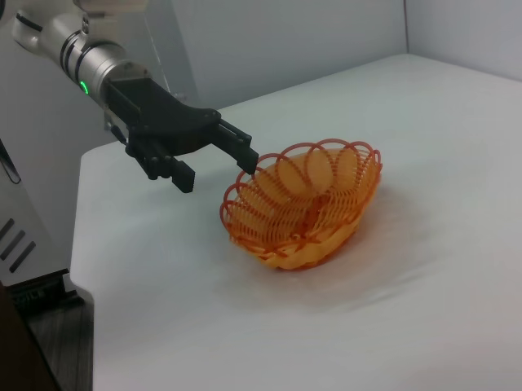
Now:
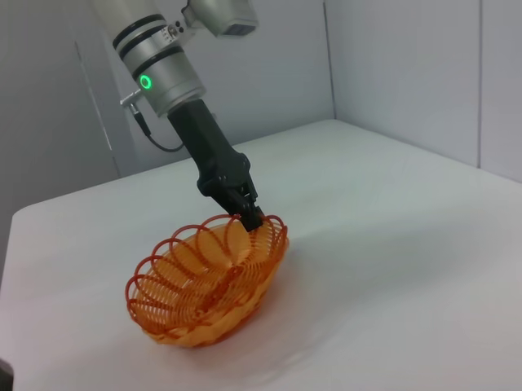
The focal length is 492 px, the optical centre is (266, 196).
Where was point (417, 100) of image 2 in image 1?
[506, 25]
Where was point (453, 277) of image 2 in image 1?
out of view
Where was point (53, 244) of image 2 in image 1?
[126, 182]
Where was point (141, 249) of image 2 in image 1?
[213, 185]
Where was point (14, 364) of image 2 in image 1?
[99, 291]
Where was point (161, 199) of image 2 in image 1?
hidden
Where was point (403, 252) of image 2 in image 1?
[500, 182]
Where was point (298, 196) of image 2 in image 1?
[374, 131]
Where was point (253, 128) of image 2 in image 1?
[318, 66]
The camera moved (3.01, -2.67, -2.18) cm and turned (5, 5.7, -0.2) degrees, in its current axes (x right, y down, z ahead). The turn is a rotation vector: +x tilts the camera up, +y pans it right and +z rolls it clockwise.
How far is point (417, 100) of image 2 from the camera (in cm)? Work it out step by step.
Match in image 1: (506, 25)
Lens distortion: small
Without the rotation = (506, 25) rotated by (-5, -5.7, 0.2) degrees = (443, 78)
Parallax in x = 443 - 417 = 26 px
Pixels from centre = 443 - 266 = 177 px
Depth = (focal length * move right - pixels from centre * move ahead) / parallax = (492 * 3.01 - 177 * (-2.18)) / 26 = (1480.92 - (-385.86)) / 26 = 1866.78 / 26 = 71.8 cm
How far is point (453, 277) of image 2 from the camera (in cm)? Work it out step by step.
Match in image 1: out of view, so can't triangulate
Depth: about 43.1 cm
